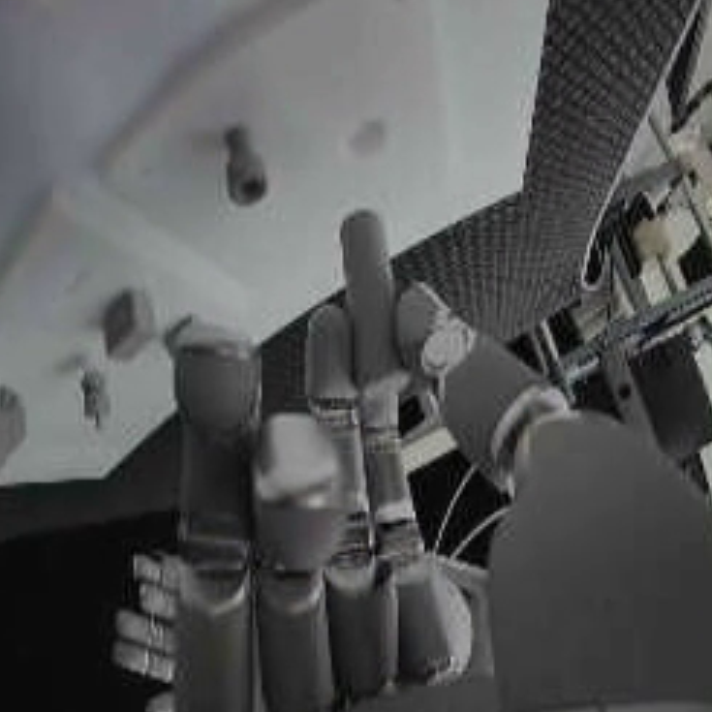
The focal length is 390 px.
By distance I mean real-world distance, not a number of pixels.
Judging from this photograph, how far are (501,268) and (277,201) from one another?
24.1cm

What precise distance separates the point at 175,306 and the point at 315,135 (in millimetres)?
99

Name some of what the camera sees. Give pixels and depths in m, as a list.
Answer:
- small peg (239, 164): 0.124 m
- raised square plate (254, 79): 0.115 m

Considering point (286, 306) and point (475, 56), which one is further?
point (286, 306)

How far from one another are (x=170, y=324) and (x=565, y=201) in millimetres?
283

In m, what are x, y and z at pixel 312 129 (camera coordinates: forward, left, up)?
(0.142, 0.019, 0.068)

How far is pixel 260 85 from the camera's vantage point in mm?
118

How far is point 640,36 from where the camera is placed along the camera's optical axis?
14.3 cm

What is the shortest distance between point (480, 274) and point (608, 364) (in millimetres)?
862

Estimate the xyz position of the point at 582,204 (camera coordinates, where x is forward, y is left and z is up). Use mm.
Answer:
(289, -185, 112)

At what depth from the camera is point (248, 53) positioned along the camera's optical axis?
0.353 feet

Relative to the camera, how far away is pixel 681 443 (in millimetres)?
837

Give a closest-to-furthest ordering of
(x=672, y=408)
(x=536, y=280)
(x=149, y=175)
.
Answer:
(x=149, y=175) < (x=536, y=280) < (x=672, y=408)

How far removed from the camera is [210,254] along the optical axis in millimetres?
179

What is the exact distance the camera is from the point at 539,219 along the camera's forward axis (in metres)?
0.287

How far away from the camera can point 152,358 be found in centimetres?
22.4

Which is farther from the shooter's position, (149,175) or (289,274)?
(289,274)

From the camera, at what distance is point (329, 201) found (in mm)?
184
